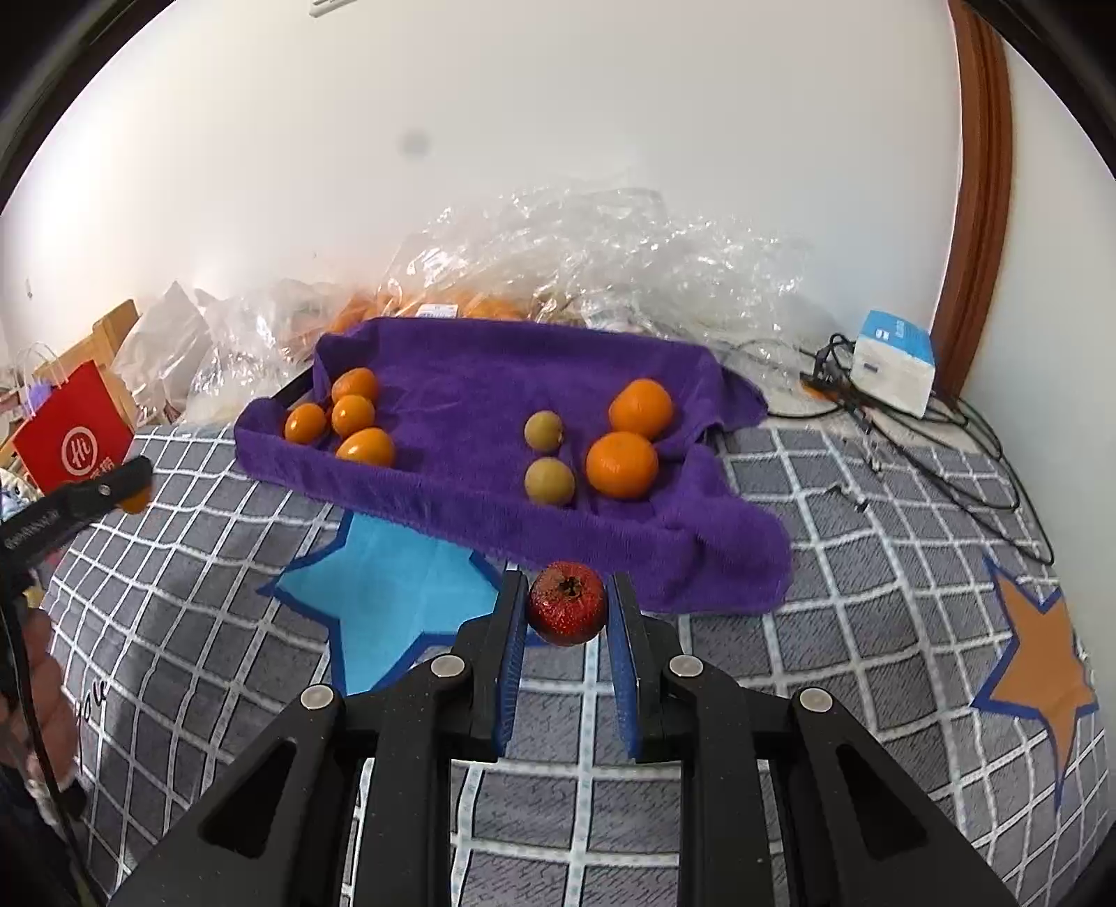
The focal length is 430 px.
(1) Can the hand, opened 27 millimeters, get around the orange at (x=621, y=464)? Answer in JSON.
Solution: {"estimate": false}
(2) Between the orange at (x=621, y=464) and the small red fruit at (x=567, y=605), what's closest to the camera? Answer in JSON.
Solution: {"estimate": "small red fruit"}
(3) What's the distance from my viewpoint to the purple cloth at (x=462, y=385)? Use mm. Answer in JSON.
Solution: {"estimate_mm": 345}
